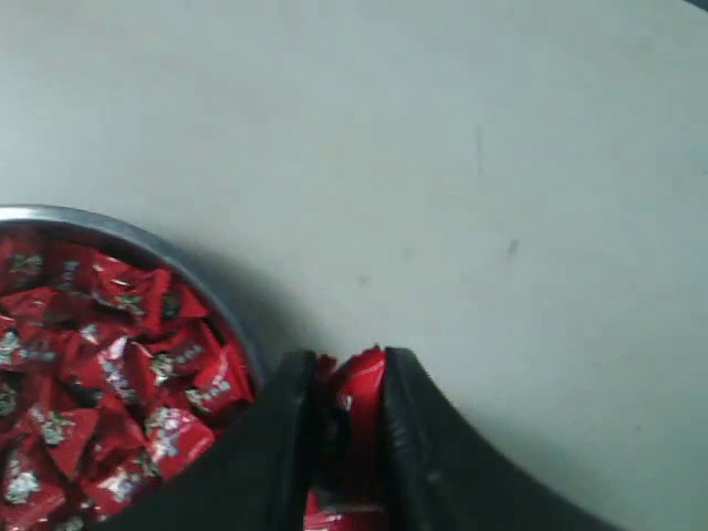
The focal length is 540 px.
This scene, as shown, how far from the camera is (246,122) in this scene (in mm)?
285

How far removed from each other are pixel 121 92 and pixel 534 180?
22.2 cm

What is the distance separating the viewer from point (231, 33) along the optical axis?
290 mm

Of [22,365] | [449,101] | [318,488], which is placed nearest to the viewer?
[318,488]

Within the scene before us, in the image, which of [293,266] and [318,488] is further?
[293,266]

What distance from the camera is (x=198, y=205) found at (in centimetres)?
27.7

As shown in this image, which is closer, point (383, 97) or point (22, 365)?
point (22, 365)

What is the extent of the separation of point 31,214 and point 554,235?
25.1cm

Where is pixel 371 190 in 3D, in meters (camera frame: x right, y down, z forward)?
(0.010, -0.027, 0.287)

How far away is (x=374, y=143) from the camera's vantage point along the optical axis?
0.953 feet

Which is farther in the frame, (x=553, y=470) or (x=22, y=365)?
(x=553, y=470)

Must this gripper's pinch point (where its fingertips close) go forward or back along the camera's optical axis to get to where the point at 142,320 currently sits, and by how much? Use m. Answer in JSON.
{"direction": "forward", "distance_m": 0.125}

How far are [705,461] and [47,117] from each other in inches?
15.03

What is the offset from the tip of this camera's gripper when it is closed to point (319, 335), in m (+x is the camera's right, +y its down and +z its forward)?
(-0.016, 0.015, 0.155)

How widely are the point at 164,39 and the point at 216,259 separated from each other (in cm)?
11.9

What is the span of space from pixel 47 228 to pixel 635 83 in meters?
0.311

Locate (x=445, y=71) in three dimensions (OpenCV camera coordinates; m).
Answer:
(0.051, -0.094, 0.300)

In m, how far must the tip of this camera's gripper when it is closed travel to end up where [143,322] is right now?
0.156

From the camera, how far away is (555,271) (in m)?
0.291

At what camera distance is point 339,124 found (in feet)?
0.951

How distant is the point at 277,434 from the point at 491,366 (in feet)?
0.723

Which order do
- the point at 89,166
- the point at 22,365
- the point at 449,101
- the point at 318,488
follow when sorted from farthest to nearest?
1. the point at 449,101
2. the point at 89,166
3. the point at 22,365
4. the point at 318,488

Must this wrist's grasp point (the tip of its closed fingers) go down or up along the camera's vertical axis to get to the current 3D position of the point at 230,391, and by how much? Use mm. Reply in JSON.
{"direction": "down", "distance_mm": 36}

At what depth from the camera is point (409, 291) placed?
0.926ft

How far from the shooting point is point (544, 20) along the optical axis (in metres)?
0.310

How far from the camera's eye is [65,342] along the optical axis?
0.244 m

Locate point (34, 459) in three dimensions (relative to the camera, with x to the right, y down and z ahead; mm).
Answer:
(-141, 96, 244)
